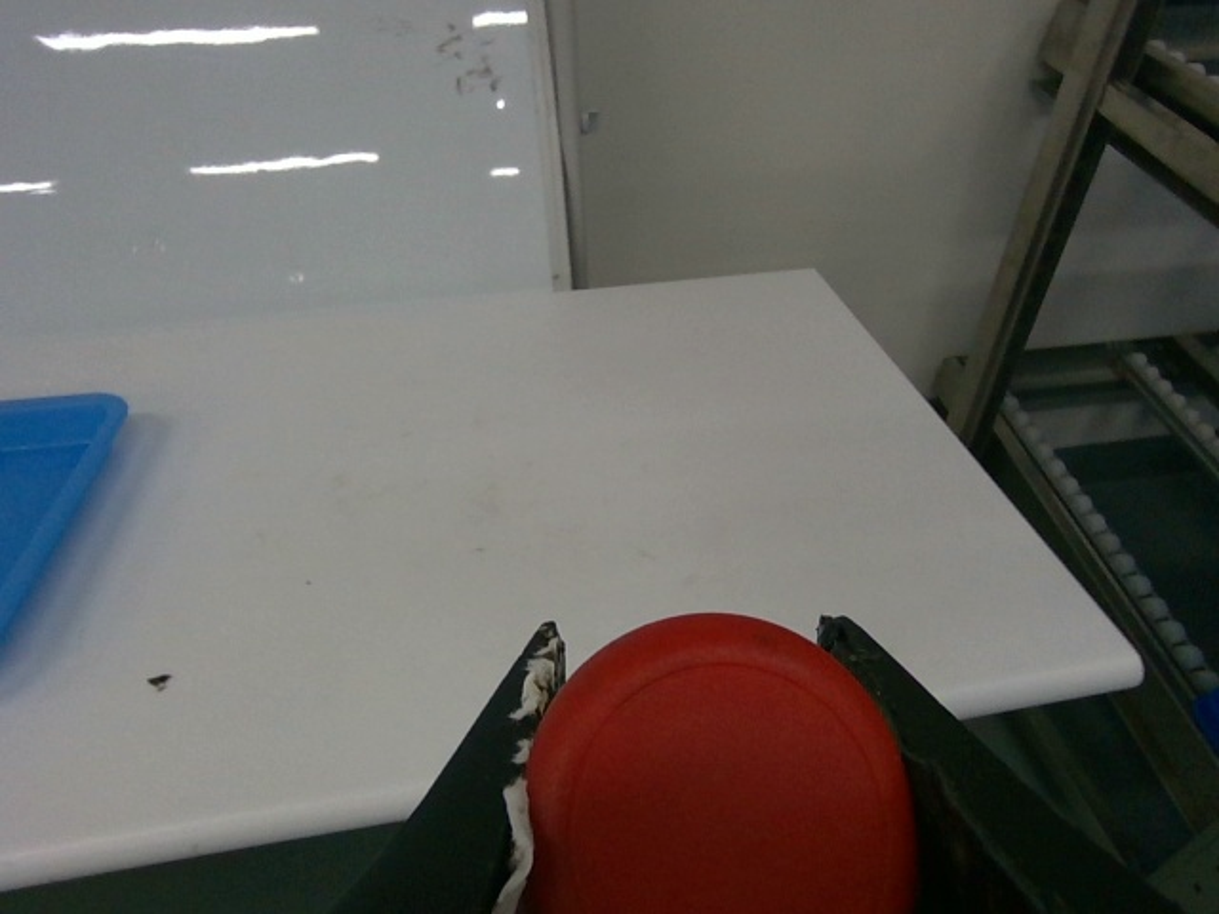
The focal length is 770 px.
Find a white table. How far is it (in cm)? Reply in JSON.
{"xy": [572, 440], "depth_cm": 56.3}
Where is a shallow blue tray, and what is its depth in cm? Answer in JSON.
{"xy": [39, 476], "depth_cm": 53.0}
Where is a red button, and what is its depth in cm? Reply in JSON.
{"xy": [713, 770], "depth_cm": 6.9}
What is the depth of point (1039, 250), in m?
0.974
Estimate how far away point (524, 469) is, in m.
0.541
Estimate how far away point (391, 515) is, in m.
0.506
